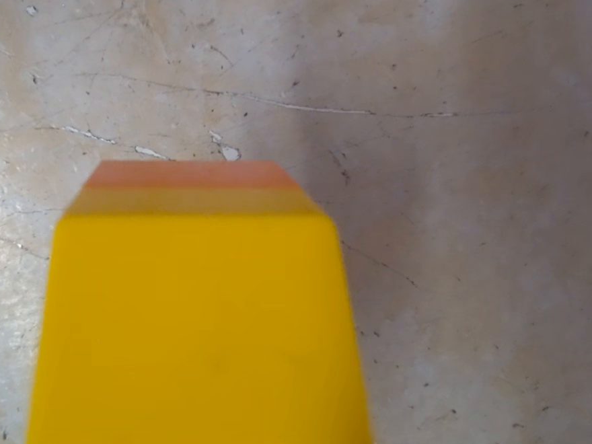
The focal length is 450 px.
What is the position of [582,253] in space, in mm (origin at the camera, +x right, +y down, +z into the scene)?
(118, 12, 234)

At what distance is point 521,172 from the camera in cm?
21.3

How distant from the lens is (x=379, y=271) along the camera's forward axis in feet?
0.69

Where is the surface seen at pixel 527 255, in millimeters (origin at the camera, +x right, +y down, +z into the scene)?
(94, 13, 226)

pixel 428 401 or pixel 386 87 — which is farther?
pixel 428 401

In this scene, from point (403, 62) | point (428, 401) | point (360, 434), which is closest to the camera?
point (360, 434)

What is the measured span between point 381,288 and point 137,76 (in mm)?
132

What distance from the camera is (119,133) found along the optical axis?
162 millimetres

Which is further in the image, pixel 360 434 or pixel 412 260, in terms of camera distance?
pixel 412 260

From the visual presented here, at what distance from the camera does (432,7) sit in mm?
182

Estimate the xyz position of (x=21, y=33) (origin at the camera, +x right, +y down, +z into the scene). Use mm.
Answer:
(-98, -63, 142)

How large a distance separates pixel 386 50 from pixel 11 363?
196mm

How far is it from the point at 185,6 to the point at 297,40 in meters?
0.04

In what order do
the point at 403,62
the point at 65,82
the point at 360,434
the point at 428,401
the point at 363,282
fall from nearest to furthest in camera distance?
the point at 360,434 → the point at 65,82 → the point at 403,62 → the point at 363,282 → the point at 428,401

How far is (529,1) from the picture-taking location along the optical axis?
192 millimetres

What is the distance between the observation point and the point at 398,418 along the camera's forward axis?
0.776 ft

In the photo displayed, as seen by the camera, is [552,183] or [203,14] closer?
[203,14]

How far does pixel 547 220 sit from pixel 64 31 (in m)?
0.21

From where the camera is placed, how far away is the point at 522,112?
205 mm

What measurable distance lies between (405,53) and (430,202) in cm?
5.8

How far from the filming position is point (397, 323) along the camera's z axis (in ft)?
0.72

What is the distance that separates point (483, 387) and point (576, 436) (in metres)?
0.06

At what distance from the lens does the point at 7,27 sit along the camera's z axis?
0.459 ft
